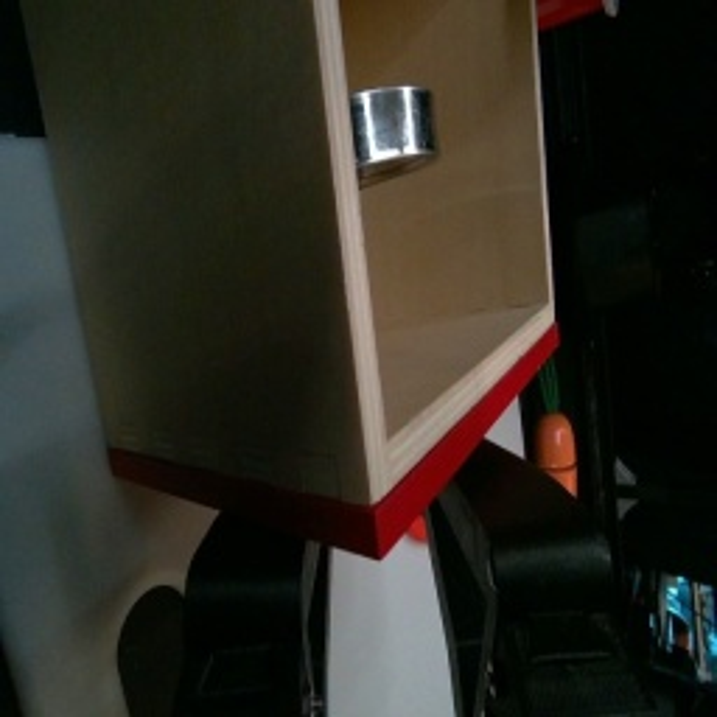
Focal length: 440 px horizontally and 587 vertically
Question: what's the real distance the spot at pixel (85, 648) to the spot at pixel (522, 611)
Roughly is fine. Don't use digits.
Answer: Four inches.

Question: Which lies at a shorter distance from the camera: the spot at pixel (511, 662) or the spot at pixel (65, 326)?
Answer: The spot at pixel (511, 662).

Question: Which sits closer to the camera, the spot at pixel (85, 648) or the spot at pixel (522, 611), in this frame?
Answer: The spot at pixel (522, 611).

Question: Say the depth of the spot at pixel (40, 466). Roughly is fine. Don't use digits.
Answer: Four inches.

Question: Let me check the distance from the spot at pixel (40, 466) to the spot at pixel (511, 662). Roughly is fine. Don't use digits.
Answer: Four inches.

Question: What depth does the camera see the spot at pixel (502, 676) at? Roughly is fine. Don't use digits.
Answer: Three inches.

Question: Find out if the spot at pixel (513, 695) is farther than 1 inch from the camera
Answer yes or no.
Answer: Yes.

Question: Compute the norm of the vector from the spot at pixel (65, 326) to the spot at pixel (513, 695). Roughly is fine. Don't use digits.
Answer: Five inches.

